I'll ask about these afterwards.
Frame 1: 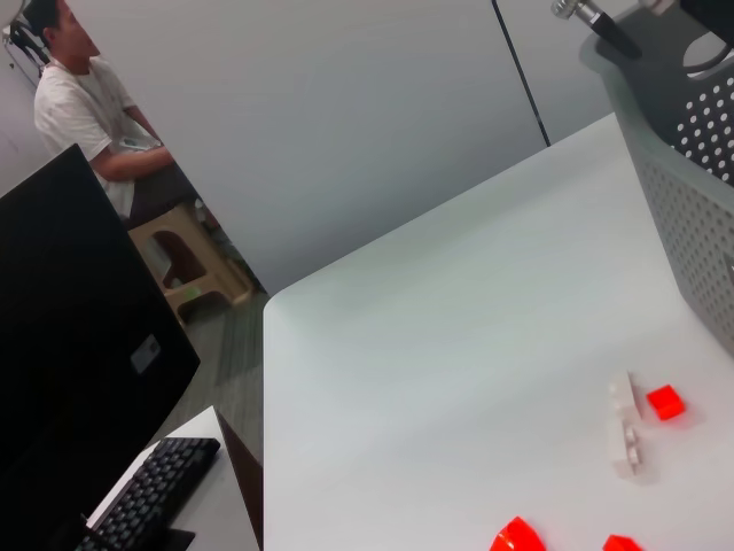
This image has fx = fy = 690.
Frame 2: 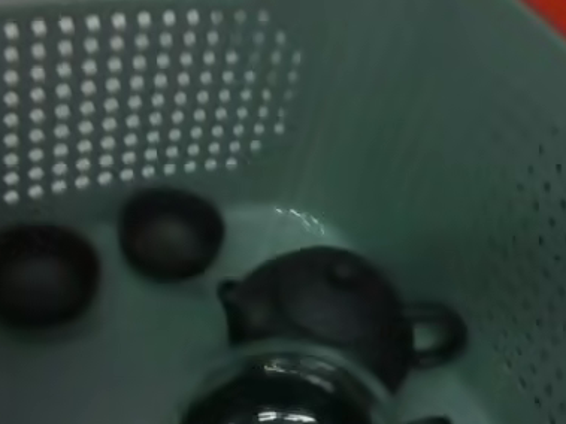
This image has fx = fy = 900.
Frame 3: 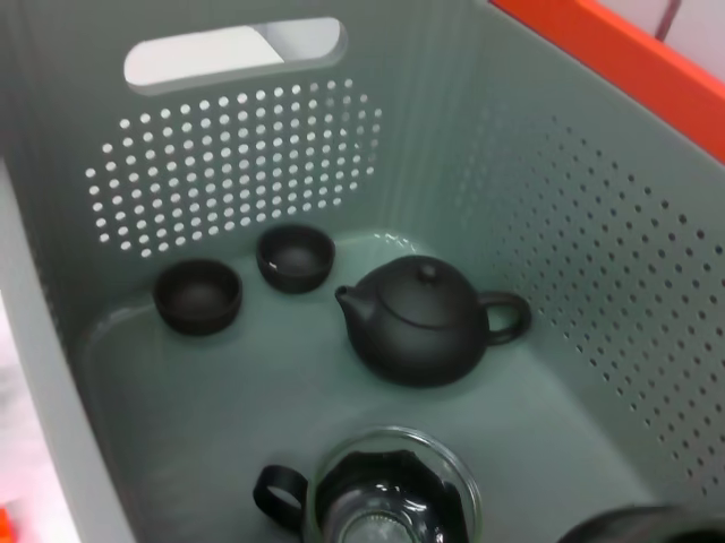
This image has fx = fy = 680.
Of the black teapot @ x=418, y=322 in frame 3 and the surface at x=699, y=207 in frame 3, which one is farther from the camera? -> The black teapot @ x=418, y=322 in frame 3
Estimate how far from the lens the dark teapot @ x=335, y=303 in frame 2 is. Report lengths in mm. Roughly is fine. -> About 376 millimetres
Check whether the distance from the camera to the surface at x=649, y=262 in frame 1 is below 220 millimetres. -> No
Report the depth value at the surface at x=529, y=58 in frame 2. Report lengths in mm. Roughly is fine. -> About 350 millimetres
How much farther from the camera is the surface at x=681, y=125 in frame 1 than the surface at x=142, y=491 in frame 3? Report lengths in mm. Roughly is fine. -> 130 millimetres
